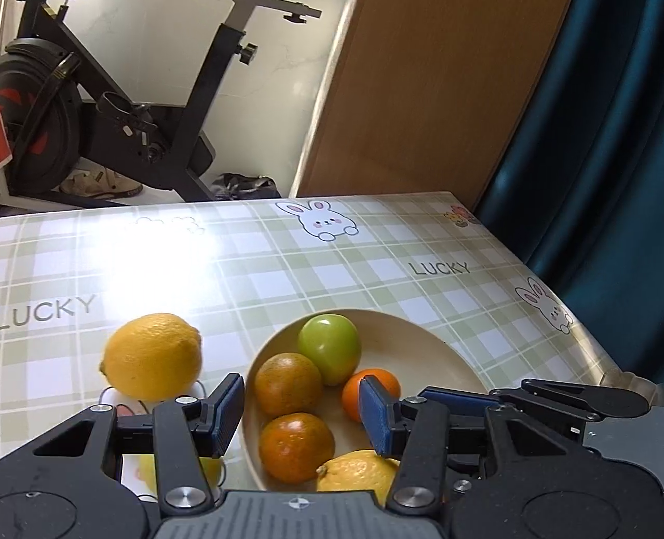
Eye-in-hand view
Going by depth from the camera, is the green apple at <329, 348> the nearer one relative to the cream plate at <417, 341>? yep
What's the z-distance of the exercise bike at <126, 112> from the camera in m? 0.651 metres
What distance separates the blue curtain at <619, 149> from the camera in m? 0.437 metres
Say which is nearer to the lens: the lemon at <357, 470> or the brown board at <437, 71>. the lemon
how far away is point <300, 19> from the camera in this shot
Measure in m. 0.727 metres
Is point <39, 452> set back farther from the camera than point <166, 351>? nope
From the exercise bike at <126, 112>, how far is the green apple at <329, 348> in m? 0.676 metres
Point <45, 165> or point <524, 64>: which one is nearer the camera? point <524, 64>
